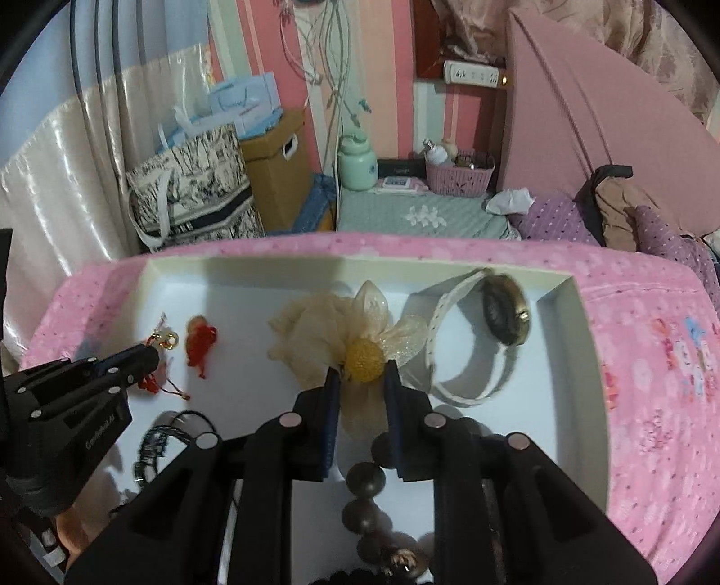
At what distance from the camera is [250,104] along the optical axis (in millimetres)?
556

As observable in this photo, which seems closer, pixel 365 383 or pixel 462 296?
pixel 365 383

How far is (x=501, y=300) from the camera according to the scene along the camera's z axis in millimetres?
140

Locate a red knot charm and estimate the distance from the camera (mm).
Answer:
(200, 342), 162 mm

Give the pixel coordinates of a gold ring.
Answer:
(168, 340)

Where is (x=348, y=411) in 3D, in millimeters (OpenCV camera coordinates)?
(-6, 56, 126)

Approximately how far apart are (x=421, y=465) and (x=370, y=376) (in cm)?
5.8

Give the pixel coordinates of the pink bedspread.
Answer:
(653, 360)

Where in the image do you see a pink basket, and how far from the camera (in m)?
(459, 178), 0.676 m

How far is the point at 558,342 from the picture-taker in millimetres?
150

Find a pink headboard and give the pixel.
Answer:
[585,122]

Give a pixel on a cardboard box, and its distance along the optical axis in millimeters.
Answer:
(279, 158), 574 millimeters

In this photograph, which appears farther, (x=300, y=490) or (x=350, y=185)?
(x=350, y=185)

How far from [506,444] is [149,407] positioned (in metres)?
0.217

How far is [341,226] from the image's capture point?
68.3 cm

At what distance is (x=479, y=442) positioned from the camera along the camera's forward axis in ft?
0.233

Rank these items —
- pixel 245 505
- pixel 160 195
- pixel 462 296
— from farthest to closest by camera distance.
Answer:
pixel 160 195
pixel 462 296
pixel 245 505

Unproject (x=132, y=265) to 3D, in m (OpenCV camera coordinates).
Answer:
(-0.255, -0.033, 0.232)

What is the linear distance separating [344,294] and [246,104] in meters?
0.686

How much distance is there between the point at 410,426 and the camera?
0.255 feet

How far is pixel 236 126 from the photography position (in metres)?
0.475

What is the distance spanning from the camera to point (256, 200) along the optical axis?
0.590 m

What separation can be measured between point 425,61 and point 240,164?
0.533 metres
